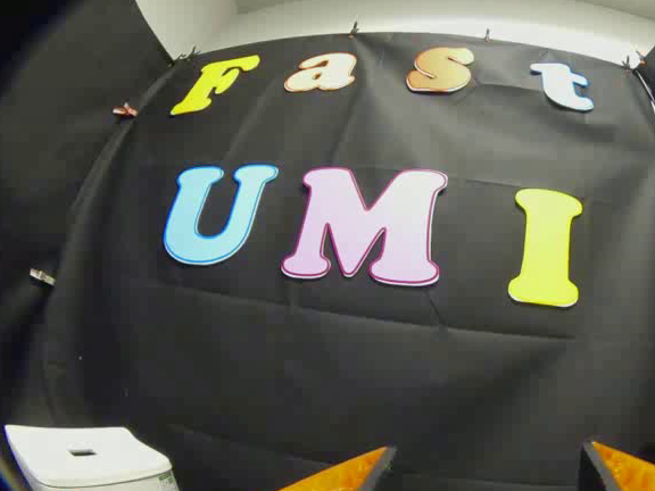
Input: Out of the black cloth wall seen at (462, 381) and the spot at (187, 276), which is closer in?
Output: The black cloth wall seen at (462, 381) is the nearer one.
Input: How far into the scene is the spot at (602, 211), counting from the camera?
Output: Depth: 69.3cm.
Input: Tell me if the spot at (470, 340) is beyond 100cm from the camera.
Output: no
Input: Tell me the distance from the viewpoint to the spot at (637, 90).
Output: Looks like 81.9cm.
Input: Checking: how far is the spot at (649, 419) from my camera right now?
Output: It's roughly 48.2cm from the lens.
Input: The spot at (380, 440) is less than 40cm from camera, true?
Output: no
